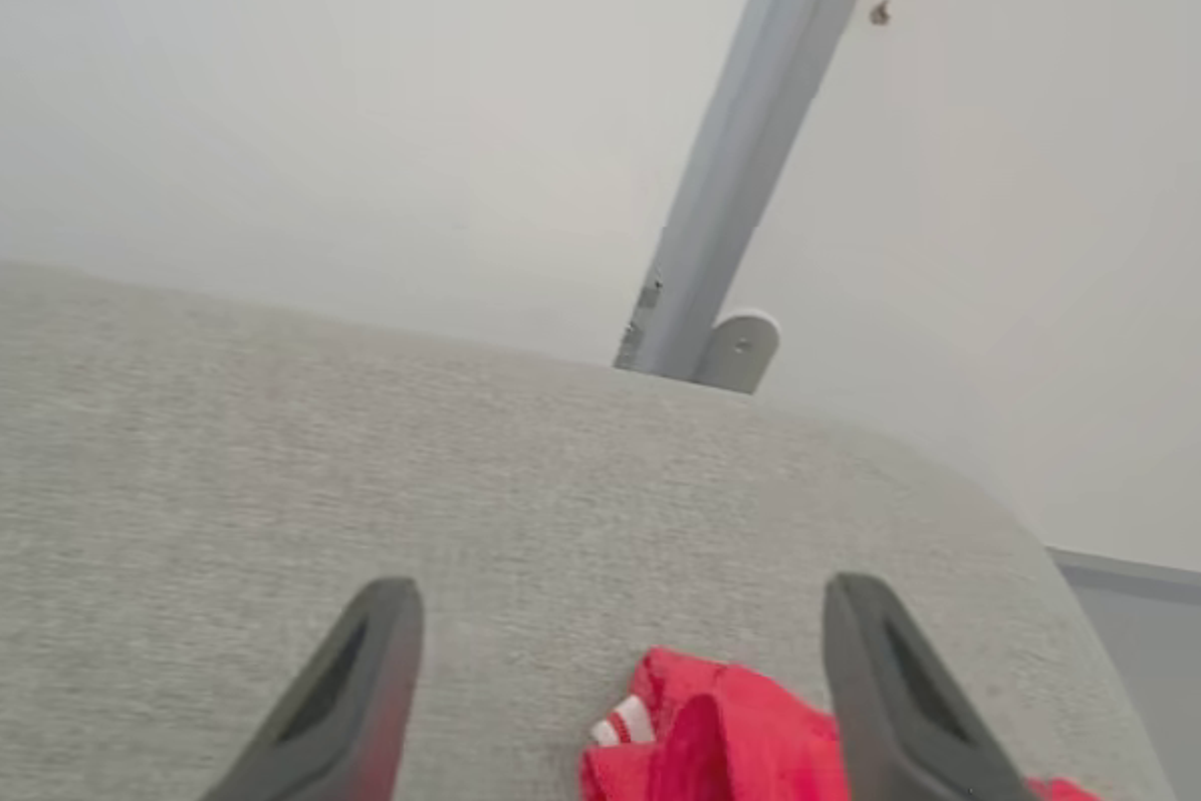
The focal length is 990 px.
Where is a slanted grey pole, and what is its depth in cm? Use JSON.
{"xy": [790, 37], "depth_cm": 48.7}
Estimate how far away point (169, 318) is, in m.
0.323
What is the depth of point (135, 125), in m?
0.434
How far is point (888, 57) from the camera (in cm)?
50.9
